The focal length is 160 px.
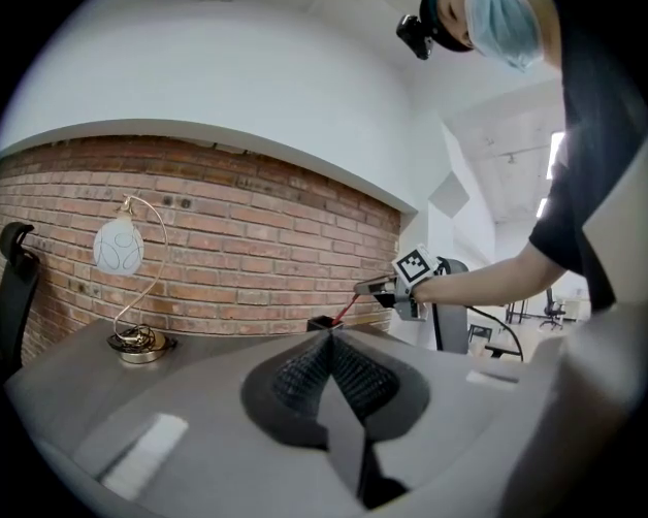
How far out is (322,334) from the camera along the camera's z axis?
102 millimetres

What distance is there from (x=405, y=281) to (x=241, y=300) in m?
0.513

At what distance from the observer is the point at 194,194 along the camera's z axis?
415mm

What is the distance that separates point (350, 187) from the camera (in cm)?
72.1

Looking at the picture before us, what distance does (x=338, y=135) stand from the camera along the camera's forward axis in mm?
523

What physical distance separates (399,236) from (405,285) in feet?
2.331

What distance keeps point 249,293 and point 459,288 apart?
600 millimetres

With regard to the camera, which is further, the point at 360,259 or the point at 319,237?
the point at 360,259

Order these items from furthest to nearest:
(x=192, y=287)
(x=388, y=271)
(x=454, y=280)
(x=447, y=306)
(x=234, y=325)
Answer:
1. (x=388, y=271)
2. (x=447, y=306)
3. (x=234, y=325)
4. (x=192, y=287)
5. (x=454, y=280)

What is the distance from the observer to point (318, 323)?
47.6 cm

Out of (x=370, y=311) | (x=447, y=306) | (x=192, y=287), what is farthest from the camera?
(x=370, y=311)

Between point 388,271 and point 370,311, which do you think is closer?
point 370,311

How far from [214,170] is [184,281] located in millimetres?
397

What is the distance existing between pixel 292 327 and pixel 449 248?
1.067m

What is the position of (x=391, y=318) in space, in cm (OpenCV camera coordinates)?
(41.6, 36.7, 88.3)

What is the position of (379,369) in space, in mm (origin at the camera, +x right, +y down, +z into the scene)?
(27, 54, 64)

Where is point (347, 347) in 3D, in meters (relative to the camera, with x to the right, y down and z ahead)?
(0.014, 0.055, 0.089)

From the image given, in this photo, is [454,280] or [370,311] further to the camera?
[370,311]

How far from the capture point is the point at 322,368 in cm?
9.5

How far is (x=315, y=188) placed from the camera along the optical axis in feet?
2.073

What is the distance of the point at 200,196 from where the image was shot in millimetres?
426

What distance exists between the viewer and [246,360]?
6.6 cm

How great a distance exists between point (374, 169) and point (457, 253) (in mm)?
1723
